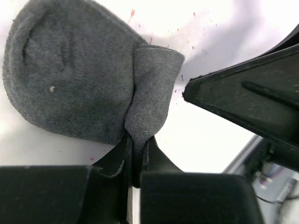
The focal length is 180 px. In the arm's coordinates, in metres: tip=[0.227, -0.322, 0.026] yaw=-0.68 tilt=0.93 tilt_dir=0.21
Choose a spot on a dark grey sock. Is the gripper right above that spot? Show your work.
Dark grey sock: at (70, 74)
Spot straight below the gripper: (132, 131)
Error right in the image ≈ -0.050 m
Error up in the image ≈ 0.048 m
Image right, in the arm's axes = (cos(yaw), sin(yaw)) = (cos(-0.68), sin(-0.68)) = (0.778, -0.629)
Image up, in the arm's axes = (-sin(yaw), cos(yaw)) = (0.629, 0.778)
Move = error right × image right + error up × image up = -0.050 × (0.778, -0.629) + 0.048 × (0.629, 0.778) = (-0.009, 0.069) m
New position = tip + move = (0.227, -0.322) + (-0.009, 0.069) = (0.218, -0.253) m
Distance to move = √((-0.009)² + 0.069²) = 0.070 m
Lined up (within 0.02 m)? 0.070 ≥ 0.02, so no
